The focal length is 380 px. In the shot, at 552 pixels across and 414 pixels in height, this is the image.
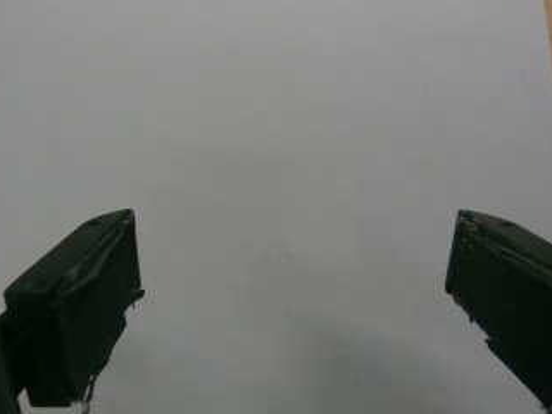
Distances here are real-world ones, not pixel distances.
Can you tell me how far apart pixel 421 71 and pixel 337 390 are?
18.4cm

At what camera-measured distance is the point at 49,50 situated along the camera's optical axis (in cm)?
22.4

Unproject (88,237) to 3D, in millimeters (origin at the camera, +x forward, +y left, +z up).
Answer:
(77, 40, -6)

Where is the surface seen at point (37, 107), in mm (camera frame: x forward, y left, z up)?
(195, 129, 54)

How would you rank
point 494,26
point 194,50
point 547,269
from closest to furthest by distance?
point 547,269, point 194,50, point 494,26

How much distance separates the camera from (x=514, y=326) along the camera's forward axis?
0.247ft

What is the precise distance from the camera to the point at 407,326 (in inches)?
5.50

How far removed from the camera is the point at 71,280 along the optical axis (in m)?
0.065

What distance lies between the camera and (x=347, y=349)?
134 mm

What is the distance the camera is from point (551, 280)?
67 millimetres

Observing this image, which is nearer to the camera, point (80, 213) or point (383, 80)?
point (80, 213)

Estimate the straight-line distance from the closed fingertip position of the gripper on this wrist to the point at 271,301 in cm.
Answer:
4.2

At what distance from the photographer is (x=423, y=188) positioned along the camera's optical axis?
0.576ft

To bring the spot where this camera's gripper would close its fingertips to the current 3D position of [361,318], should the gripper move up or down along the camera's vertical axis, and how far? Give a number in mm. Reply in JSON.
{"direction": "down", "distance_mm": 35}

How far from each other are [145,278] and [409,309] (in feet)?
0.335

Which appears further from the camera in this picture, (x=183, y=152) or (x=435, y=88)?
(x=435, y=88)

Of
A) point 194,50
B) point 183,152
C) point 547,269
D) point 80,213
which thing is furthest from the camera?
point 194,50

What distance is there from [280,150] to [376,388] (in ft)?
0.363

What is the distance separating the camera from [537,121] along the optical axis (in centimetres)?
20.4

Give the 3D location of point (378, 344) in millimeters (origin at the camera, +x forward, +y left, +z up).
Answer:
(136, -37, -49)

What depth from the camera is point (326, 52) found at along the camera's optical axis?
0.758 feet

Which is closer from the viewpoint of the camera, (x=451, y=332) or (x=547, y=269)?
(x=547, y=269)

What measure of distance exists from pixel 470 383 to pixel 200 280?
0.335 feet

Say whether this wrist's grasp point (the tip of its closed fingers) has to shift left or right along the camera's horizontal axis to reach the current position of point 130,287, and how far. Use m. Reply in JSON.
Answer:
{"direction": "left", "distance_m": 0.039}

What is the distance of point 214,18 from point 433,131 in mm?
160

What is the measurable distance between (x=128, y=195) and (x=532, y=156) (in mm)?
196

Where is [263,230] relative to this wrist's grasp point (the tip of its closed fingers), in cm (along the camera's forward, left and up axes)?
(4.7, 1.0, -0.3)
